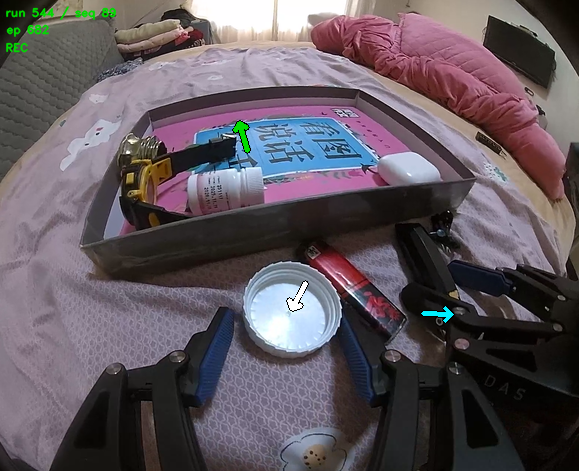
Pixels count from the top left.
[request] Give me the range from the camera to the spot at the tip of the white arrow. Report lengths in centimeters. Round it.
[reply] 11cm
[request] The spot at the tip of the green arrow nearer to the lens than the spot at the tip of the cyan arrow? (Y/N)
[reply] N
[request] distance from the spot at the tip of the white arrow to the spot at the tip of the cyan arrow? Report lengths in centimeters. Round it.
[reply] 8cm
